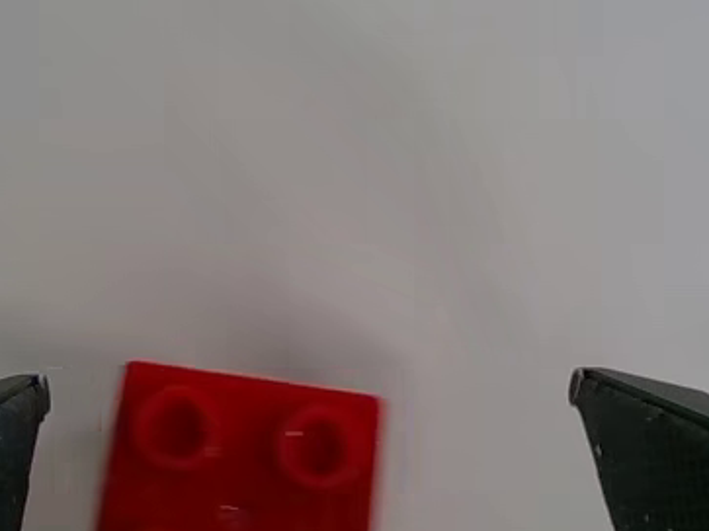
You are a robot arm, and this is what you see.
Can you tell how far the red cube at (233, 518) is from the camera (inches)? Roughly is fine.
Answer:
4
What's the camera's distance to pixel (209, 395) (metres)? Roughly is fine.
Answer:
0.09
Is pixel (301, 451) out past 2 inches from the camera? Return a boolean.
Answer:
True
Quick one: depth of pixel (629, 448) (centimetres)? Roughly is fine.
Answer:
9
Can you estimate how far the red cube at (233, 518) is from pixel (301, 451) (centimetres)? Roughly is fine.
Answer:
1
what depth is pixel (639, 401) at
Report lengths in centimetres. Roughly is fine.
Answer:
9
